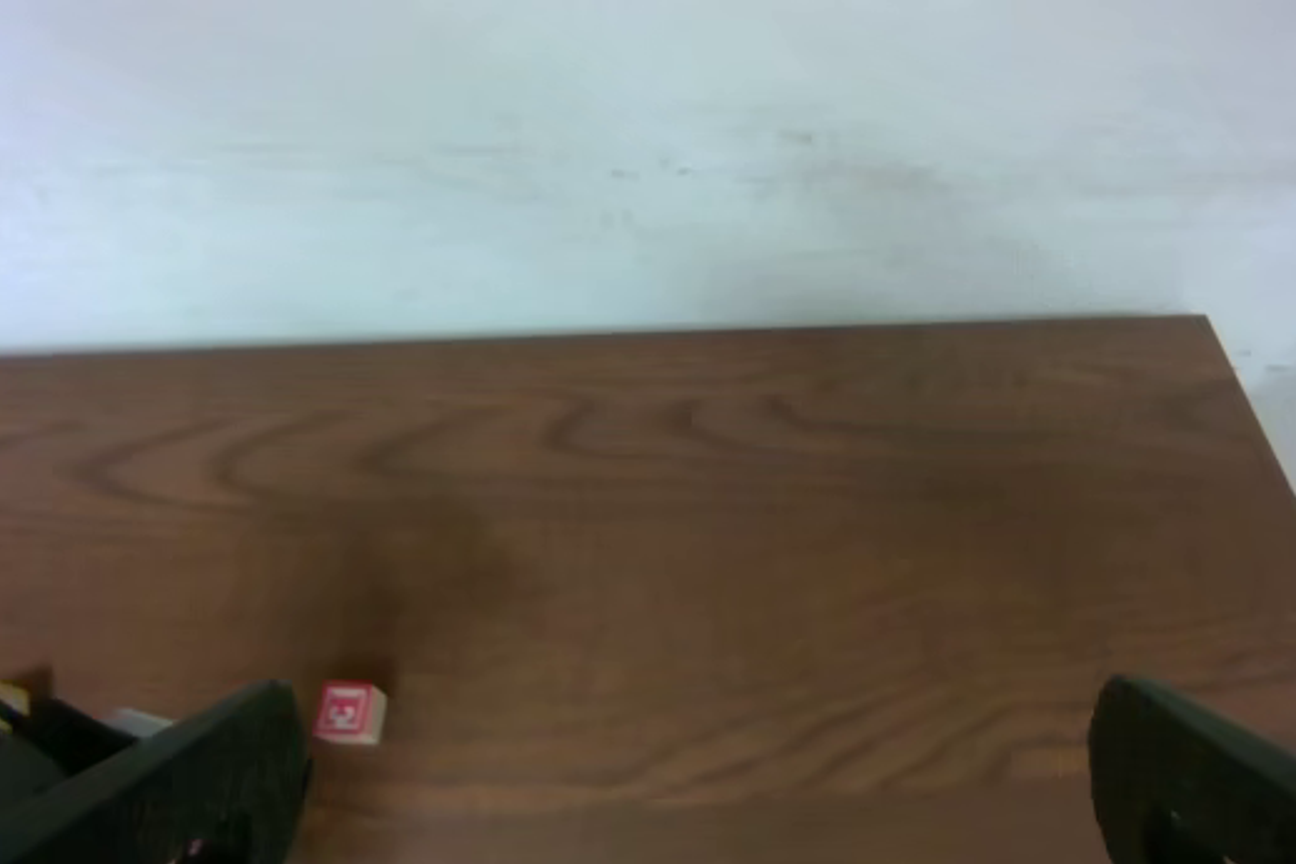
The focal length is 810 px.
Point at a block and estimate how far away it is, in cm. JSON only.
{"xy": [350, 720], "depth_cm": 47.2}
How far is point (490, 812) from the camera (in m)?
0.48
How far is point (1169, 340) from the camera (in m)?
0.68
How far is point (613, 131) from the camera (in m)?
0.53
